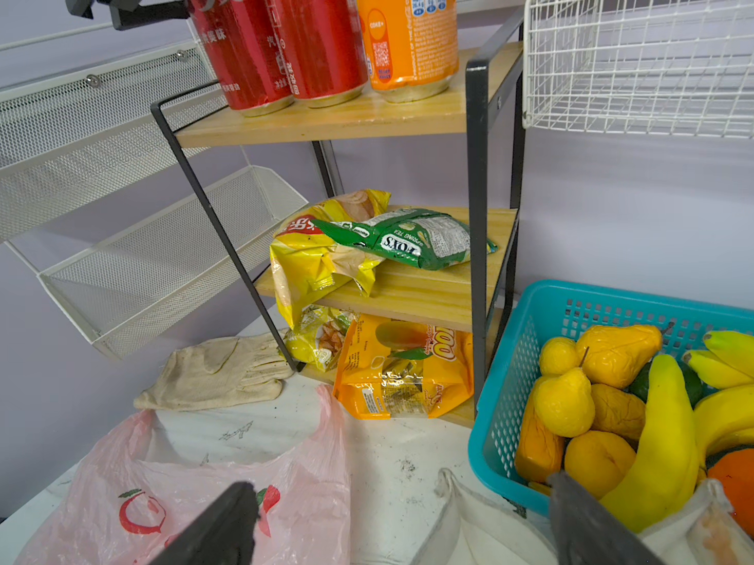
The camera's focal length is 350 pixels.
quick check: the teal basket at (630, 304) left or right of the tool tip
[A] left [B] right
B
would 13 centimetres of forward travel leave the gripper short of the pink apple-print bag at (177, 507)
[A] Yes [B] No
A
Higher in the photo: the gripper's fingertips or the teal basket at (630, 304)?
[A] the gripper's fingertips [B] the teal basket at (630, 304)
B
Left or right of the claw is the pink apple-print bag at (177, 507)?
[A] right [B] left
B
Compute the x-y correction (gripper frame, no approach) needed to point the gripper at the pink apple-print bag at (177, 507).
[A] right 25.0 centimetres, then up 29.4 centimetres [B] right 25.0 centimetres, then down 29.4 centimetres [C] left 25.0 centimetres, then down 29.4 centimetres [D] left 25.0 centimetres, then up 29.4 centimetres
C
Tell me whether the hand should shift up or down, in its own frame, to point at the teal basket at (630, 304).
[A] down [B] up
A
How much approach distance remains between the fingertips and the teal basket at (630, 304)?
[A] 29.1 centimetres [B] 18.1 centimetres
A
